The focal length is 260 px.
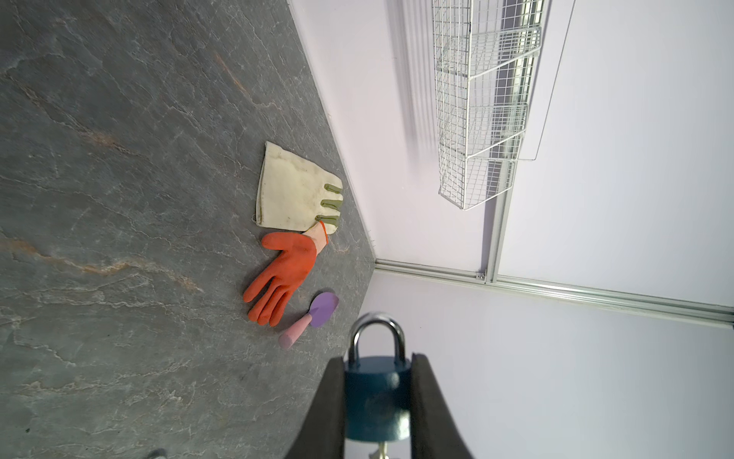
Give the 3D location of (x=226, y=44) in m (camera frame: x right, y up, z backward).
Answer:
(-0.195, 0.228, -0.345)

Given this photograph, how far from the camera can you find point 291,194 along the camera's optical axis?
1.555ft

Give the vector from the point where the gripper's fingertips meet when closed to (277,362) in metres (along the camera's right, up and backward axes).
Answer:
(-0.176, -0.186, -0.386)

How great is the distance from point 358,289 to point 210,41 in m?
0.649

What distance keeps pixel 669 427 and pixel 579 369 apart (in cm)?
17.0

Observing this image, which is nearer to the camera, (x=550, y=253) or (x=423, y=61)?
(x=423, y=61)

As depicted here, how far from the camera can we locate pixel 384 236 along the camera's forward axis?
0.876m

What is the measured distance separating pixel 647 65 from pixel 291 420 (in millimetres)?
845

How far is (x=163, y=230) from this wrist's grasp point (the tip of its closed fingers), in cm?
30.8

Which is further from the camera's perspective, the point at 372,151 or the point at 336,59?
the point at 372,151

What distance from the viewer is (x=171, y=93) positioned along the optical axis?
287 mm

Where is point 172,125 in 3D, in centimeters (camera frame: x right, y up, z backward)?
(-22.6, 10.7, -29.2)

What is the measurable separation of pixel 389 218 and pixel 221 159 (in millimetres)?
529

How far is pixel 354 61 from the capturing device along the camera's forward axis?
0.512m

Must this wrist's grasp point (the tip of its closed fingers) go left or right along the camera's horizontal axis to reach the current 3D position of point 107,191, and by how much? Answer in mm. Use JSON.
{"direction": "left", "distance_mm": 250}

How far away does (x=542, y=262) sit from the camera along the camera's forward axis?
2.405ft

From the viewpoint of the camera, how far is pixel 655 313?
699mm

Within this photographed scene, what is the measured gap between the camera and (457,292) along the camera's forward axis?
2.788ft

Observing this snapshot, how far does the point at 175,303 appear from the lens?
0.307 metres

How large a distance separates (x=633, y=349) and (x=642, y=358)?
0.077ft

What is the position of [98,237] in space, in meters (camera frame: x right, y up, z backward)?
(-0.256, -0.010, -0.240)

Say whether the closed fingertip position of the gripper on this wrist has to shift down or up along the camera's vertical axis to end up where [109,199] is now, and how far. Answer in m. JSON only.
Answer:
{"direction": "up", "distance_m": 0.075}

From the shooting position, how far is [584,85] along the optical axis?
417 mm

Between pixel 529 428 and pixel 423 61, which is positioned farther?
pixel 529 428

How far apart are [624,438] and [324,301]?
2.368ft

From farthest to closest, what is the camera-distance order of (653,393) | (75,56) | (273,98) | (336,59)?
(653,393) > (336,59) > (273,98) > (75,56)

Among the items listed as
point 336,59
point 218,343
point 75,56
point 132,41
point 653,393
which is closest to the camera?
point 75,56
